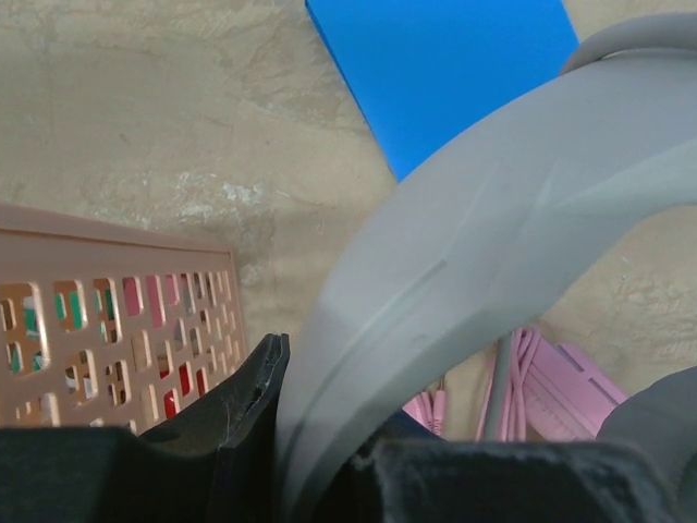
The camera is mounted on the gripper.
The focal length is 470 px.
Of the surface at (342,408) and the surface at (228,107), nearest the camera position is the surface at (342,408).
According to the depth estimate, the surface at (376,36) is 12.9 inches from the camera.
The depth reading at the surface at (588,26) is 13.5 inches.
